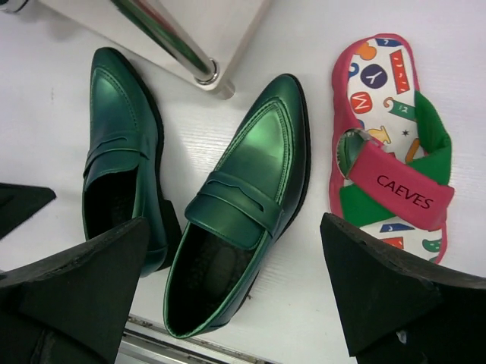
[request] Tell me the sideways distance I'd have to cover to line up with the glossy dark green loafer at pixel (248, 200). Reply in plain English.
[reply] Probably 0.010 m right.
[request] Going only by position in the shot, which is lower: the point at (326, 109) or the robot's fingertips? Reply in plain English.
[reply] In the shot, the robot's fingertips appear lower than the point at (326, 109).
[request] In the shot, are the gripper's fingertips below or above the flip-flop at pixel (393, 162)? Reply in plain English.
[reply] In the shot, the gripper's fingertips are below the flip-flop at pixel (393, 162).
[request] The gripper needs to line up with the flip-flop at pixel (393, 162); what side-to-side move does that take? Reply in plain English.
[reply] About 0.131 m right, I think.
